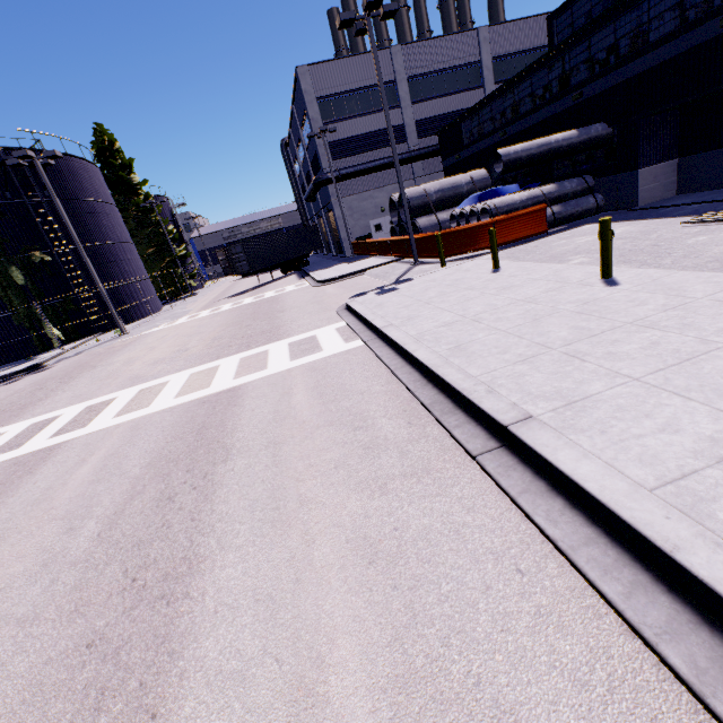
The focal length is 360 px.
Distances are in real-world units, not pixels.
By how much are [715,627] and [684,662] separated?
300 mm

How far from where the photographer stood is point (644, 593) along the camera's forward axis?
2.22m

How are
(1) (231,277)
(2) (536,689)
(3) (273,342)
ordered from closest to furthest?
(2) (536,689) → (3) (273,342) → (1) (231,277)

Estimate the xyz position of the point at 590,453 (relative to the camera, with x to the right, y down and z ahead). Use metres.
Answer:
(1.96, 0.79, 3.10)

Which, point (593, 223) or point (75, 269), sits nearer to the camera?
point (593, 223)

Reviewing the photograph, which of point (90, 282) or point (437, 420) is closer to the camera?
point (437, 420)

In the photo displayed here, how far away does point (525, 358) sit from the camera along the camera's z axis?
5.09m

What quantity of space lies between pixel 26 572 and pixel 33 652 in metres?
1.38

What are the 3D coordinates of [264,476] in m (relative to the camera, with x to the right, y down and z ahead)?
(-1.22, 1.44, 4.55)

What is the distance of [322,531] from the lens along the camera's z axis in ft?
11.3

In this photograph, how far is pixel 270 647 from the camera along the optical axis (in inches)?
101

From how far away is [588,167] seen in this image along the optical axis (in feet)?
58.5

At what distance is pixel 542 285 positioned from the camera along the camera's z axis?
8242 mm

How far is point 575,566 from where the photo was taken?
2504 mm

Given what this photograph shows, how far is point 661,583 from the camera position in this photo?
7.37 feet

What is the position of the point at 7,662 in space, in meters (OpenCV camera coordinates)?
(-2.95, 2.51, 3.02)

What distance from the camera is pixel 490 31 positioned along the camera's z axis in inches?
1228

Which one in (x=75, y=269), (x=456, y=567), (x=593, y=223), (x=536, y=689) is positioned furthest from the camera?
(x=75, y=269)

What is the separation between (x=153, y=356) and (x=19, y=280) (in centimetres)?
1539

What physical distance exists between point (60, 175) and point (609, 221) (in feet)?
107

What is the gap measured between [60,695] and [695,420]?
18.0 feet

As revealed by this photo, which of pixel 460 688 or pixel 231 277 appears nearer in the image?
pixel 460 688

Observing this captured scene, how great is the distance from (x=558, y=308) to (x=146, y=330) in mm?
23054
